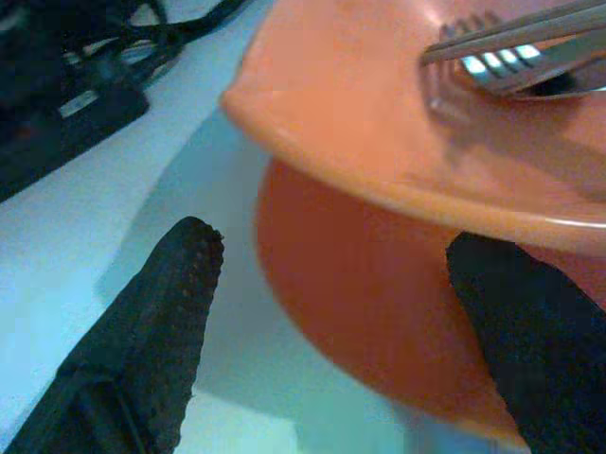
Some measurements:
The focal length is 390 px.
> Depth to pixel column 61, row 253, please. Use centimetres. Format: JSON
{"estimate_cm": 18.6}
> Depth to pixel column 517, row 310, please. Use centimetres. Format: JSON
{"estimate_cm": 7.0}
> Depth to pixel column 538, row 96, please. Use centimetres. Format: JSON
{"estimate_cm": 12.2}
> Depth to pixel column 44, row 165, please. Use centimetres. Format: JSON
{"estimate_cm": 23.9}
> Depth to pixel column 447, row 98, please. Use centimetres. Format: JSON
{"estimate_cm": 13.6}
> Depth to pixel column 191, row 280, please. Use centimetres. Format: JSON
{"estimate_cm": 7.9}
